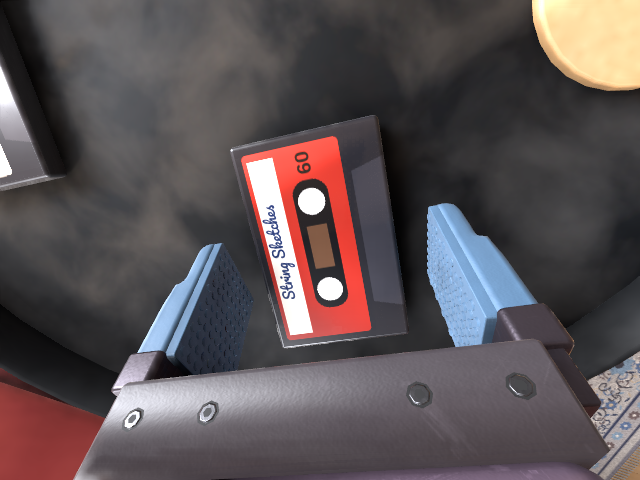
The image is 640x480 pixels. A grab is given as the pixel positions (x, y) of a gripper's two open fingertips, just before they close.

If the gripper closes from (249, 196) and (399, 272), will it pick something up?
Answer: No

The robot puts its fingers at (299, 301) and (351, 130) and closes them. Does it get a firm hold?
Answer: No

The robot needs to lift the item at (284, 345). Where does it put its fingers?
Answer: [[240, 255], [418, 224]]

